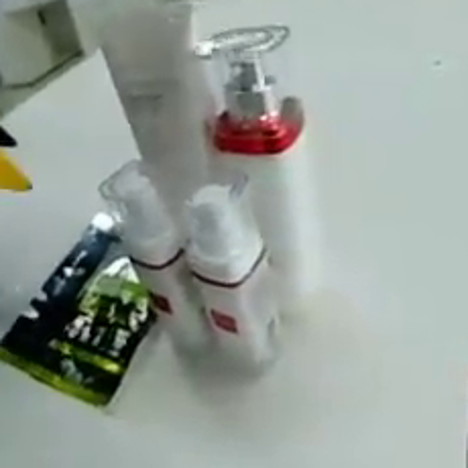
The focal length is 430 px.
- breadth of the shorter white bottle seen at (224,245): 3.3 centimetres
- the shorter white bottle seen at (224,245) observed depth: 17.7 centimetres
